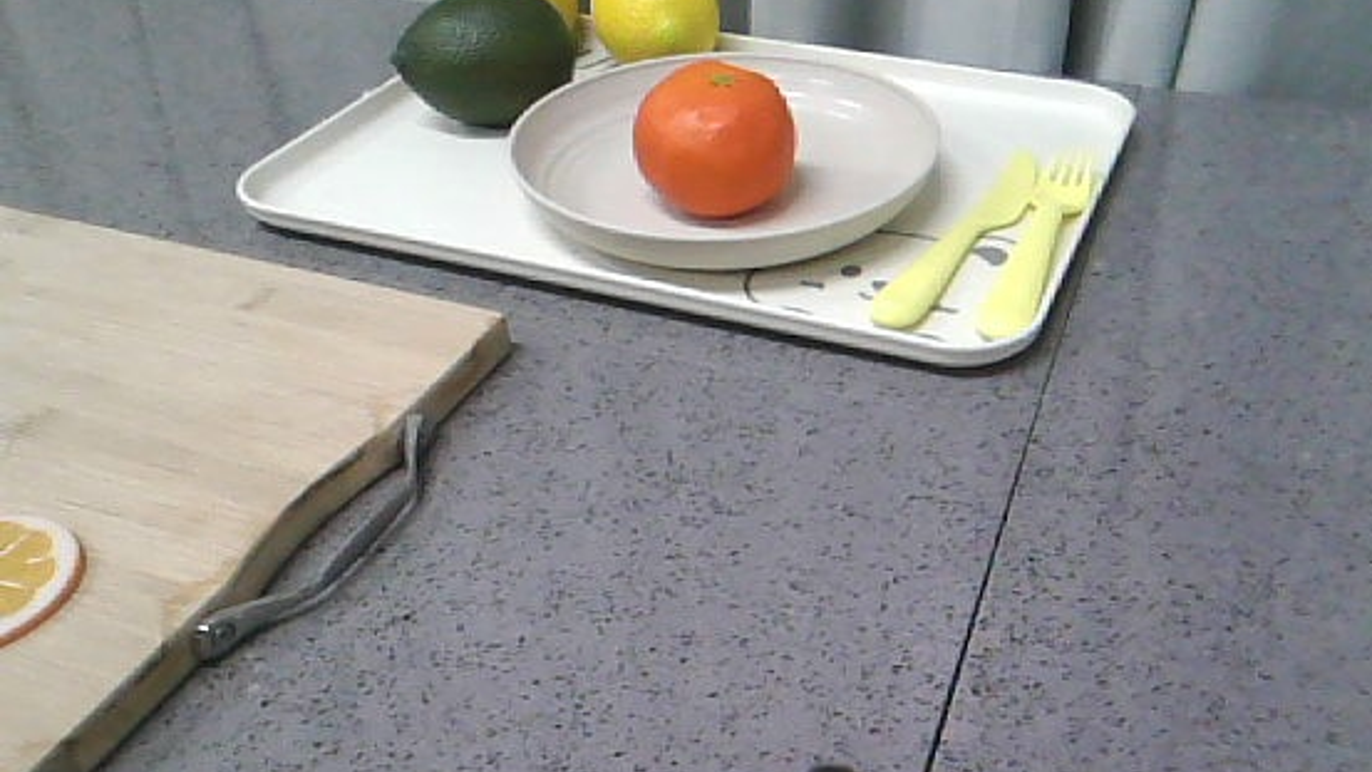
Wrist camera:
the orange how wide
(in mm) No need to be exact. Maybe 69 mm.
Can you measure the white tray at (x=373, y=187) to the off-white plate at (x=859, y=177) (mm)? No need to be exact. Best guess: 233 mm.
